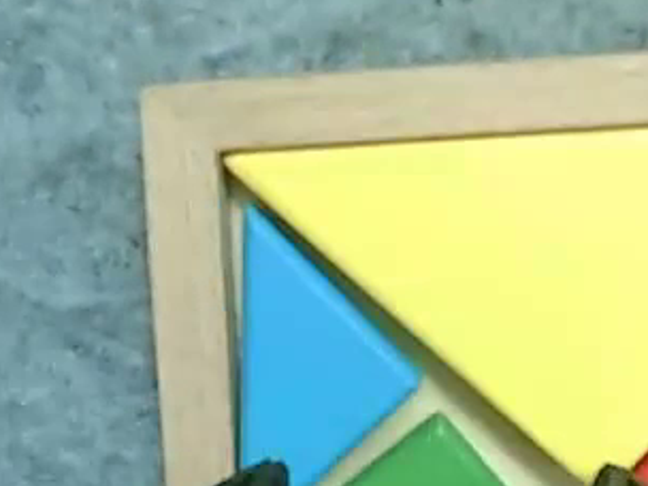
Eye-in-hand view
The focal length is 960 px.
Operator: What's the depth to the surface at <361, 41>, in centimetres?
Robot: 14.0
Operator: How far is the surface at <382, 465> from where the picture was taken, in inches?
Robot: 5.0
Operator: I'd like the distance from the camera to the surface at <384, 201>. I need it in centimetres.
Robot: 12.8
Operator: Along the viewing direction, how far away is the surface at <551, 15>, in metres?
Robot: 0.137
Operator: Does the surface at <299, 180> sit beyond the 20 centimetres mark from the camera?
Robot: nope
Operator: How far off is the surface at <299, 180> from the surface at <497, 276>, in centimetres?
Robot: 2.9
